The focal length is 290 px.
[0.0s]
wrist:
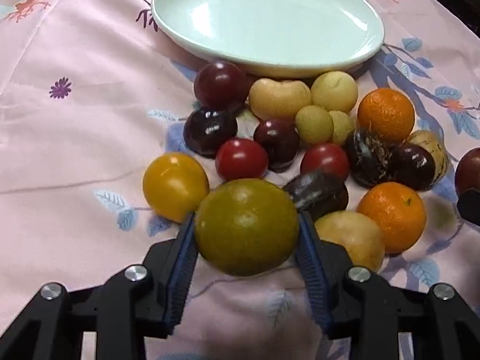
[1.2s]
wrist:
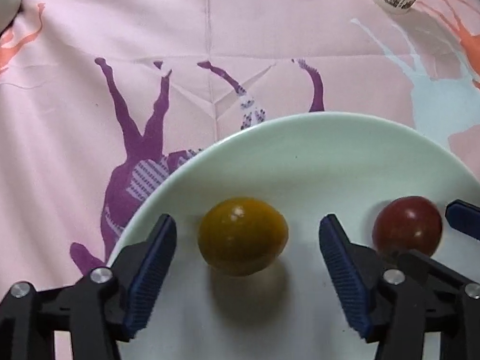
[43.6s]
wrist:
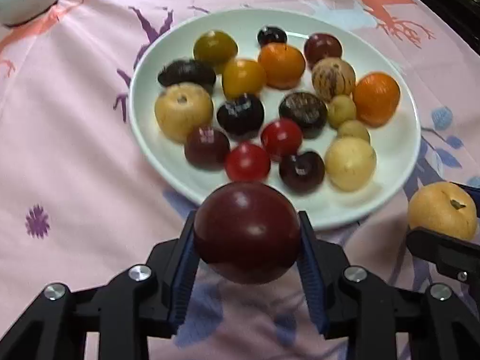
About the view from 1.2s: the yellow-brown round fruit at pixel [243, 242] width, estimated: 1.6 inches
